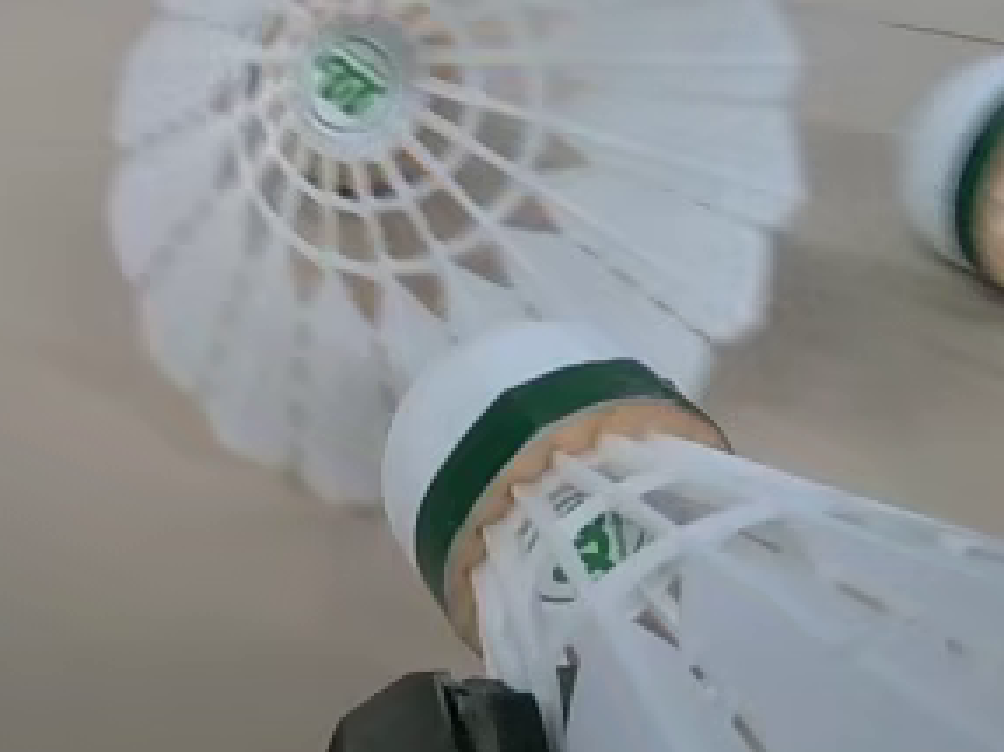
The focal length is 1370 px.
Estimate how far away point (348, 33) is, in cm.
14.8
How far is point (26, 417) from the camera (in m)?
0.164
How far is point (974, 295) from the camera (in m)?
0.177
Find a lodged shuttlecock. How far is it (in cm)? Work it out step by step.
Position in the image: (463, 75)
Edge pixels: (116, 248), (778, 10)
Span in pixels = √((778 − 116)² + (248 − 10)²) = 703 px
True span ≈ 7.6 cm
Distance = focal length × true span ÷ span in pixels = 1370 × 7.6 ÷ 703 = 14.8 cm
